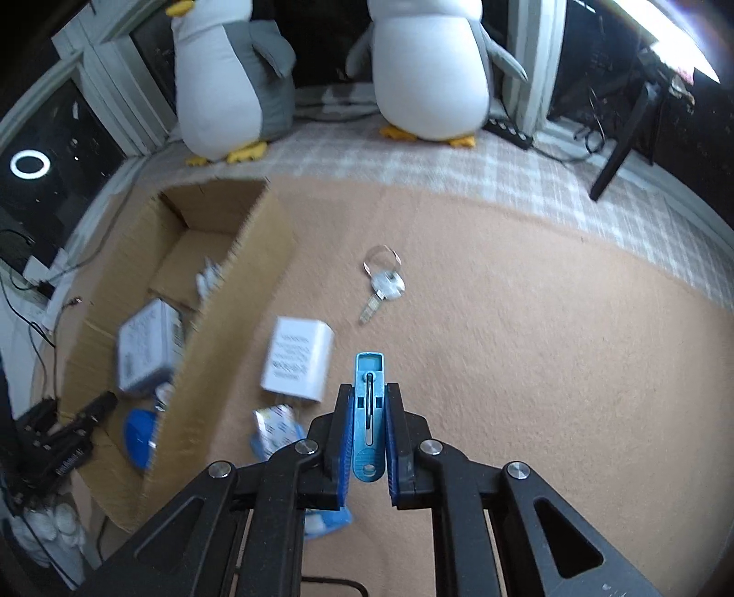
1. Is the spot at (312, 166) at less than 7 inches from the camera? (yes/no)
No
2. What is the distance between the camera and the spot at (348, 351)?
7.3 inches
3. Depth to the spot at (467, 373), please.
6.6 inches
4. Which lies at the greater depth: the spot at (420, 261) or the spot at (430, 171)?
The spot at (430, 171)
5. Of the spot at (567, 380) and the spot at (350, 261), which is a longer way from the camera?
The spot at (350, 261)
